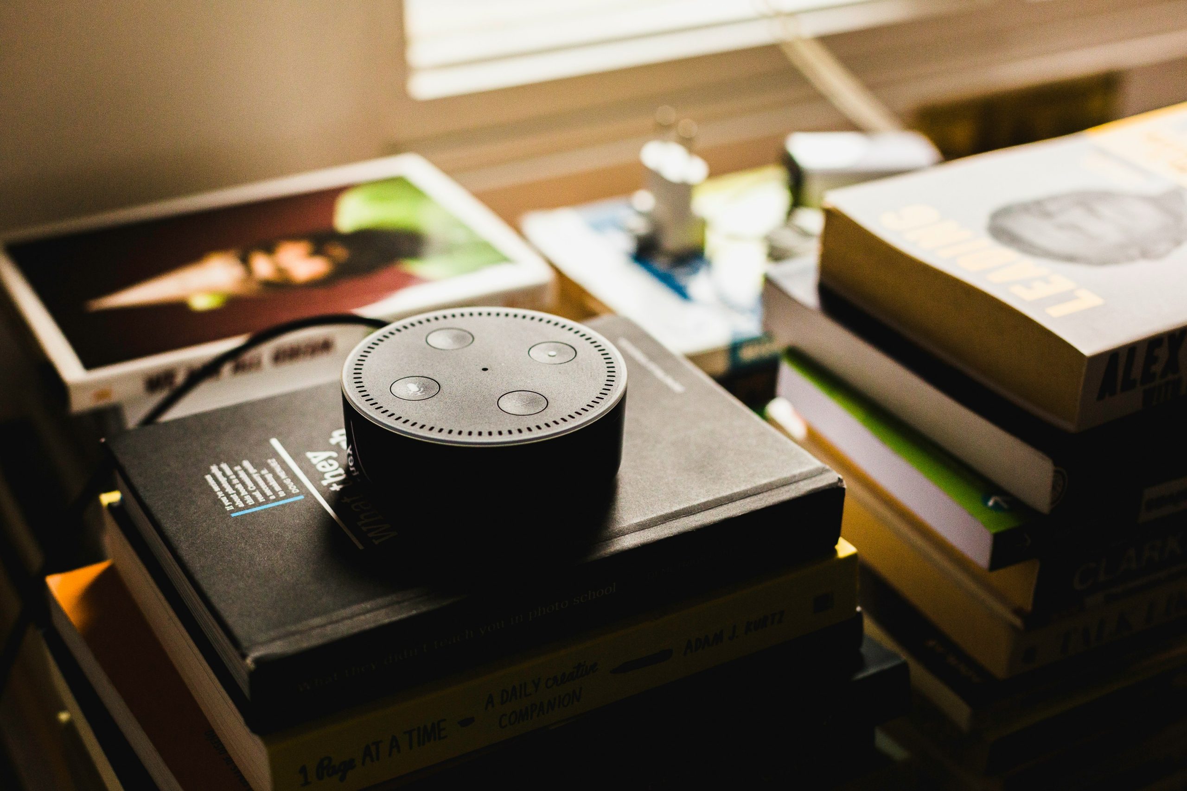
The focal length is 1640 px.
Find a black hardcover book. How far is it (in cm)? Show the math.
Pixel: (418, 619)
Edges: (163, 566), (839, 495)
Apparent size = √((839 − 163)² + (566 − 495)²) = 680 px
Real size ≈ 19.9 cm
Distance from the camera = focal length × real size ÷ apparent size = 1640 × 19.9 ÷ 680 = 48.0 cm
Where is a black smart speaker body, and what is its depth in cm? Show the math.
Pixel: (484, 414)
Edges: (344, 412), (622, 416)
Apparent size = √((622 − 344)² + (416 − 412)²) = 278 px
Real size ≈ 8.0 cm
Distance from the camera = focal length × real size ÷ apparent size = 1640 × 8.0 ÷ 278 = 47.2 cm
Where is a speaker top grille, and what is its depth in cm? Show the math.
Pixel: (484, 376)
Edges: (342, 378), (624, 374)
Apparent size = √((624 − 342)² + (378 − 374)²) = 282 px
Real size ≈ 8.4 cm
Distance from the camera = focal length × real size ÷ apparent size = 1640 × 8.4 ÷ 282 = 48.9 cm
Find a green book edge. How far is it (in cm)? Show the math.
Pixel: (919, 452)
Edges: (783, 352), (1021, 526)
Apparent size = √((1021 − 783)² + (526 − 352)²) = 295 px
Real size ≈ 10.3 cm
Distance from the camera = focal length × real size ÷ apparent size = 1640 × 10.3 ÷ 295 = 57.3 cm
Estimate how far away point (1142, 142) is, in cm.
65.9
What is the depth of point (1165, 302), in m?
0.55
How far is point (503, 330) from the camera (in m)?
0.52
